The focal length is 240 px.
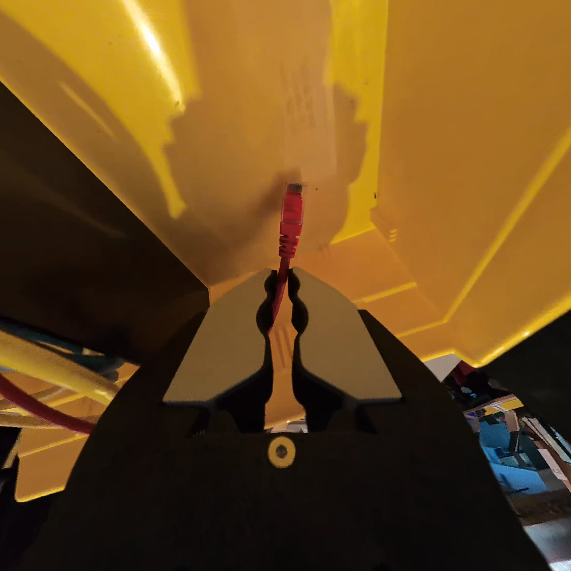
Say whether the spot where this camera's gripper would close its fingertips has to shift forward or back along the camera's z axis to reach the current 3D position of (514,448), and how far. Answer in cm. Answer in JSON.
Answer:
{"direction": "forward", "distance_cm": 274.2}

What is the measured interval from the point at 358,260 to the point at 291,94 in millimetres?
100

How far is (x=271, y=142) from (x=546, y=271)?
4.44 inches

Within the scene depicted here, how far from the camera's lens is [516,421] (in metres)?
3.055

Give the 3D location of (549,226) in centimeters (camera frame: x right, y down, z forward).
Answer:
(7.2, -1.6, 6.6)

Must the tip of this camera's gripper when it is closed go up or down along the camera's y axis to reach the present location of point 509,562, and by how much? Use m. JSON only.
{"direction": "down", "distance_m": 0.050}

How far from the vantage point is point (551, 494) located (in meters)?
4.319

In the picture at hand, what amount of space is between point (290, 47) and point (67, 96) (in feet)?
0.269

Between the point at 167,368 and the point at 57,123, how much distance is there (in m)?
0.101

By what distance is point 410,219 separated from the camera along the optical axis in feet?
0.414

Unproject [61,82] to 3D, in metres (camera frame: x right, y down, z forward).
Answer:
(-0.077, -0.070, 0.082)

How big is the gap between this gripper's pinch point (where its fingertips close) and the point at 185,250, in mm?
63

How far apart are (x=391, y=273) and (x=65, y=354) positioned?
157 millimetres

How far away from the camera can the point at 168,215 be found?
12.9cm

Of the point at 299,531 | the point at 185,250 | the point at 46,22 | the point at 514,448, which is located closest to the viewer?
the point at 299,531

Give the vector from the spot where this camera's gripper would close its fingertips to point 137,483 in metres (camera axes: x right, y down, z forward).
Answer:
(-0.027, 0.045, -0.099)

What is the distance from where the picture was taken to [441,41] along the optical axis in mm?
72

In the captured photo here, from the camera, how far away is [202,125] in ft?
0.332

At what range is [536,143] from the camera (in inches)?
2.34

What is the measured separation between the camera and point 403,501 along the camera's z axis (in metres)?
0.043

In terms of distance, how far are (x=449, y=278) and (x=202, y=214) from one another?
131 millimetres

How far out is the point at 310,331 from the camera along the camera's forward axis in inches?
3.38

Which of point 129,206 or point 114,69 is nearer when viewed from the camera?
point 114,69

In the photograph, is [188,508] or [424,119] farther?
[424,119]

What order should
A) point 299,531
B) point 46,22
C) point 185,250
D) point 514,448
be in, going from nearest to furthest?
point 299,531, point 46,22, point 185,250, point 514,448

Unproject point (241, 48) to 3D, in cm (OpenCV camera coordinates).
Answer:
(-1.6, -8.5, 8.6)

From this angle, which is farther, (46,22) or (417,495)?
(46,22)
